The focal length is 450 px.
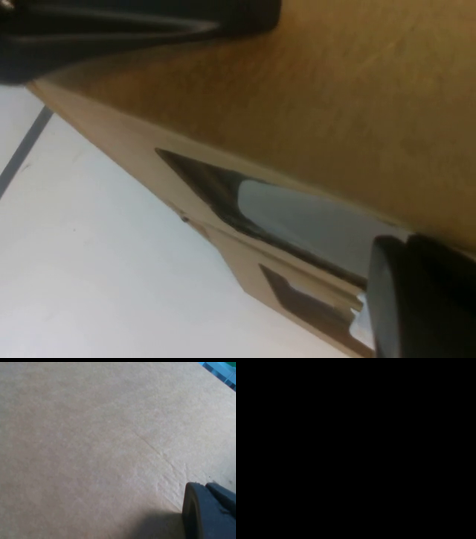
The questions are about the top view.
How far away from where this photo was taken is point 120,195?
54.2cm

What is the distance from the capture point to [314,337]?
1.202ft

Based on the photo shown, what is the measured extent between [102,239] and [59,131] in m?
0.226

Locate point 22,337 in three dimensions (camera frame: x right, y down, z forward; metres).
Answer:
(-0.228, 0.167, 0.493)

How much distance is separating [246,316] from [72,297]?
0.207m

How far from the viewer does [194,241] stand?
1.519 feet

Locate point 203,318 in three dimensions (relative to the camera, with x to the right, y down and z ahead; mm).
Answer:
(-27, 124, 416)

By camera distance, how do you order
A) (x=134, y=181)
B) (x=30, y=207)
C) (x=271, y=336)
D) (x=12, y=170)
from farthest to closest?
1. (x=12, y=170)
2. (x=30, y=207)
3. (x=134, y=181)
4. (x=271, y=336)

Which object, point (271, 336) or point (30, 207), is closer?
point (271, 336)

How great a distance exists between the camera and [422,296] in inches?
2.78

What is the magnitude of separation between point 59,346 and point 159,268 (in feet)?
0.428

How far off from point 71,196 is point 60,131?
13.2 centimetres

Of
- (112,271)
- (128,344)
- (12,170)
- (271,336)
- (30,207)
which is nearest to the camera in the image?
(271,336)

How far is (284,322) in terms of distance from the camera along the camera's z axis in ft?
1.255

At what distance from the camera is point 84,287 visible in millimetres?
494

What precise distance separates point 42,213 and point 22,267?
7.3cm

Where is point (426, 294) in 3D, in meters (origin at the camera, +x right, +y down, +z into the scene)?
(0.031, 0.017, 0.072)

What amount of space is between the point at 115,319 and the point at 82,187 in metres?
0.197

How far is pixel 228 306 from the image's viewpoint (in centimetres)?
41.1

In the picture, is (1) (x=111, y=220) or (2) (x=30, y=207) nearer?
(1) (x=111, y=220)

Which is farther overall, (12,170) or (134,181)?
(12,170)

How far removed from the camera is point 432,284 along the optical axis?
78mm

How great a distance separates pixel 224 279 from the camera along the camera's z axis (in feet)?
1.401
